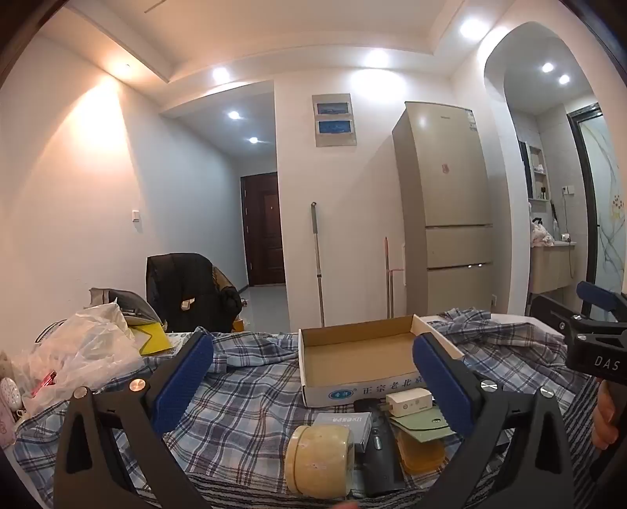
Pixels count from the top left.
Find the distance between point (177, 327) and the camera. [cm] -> 135.6 cm
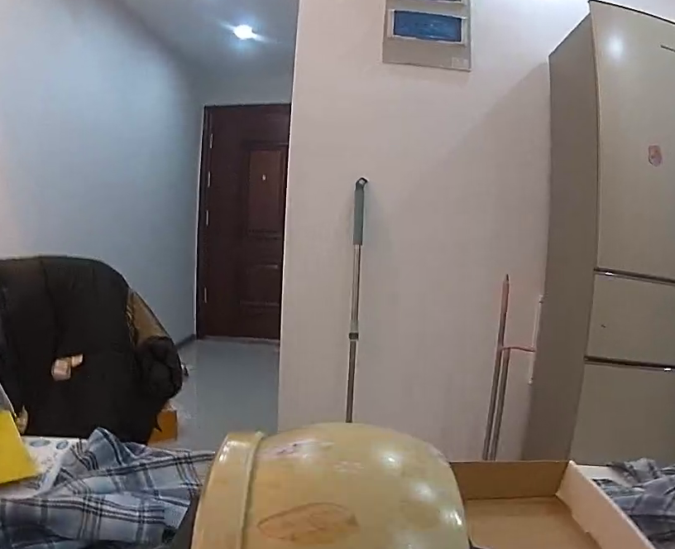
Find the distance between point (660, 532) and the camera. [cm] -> 35.5 cm
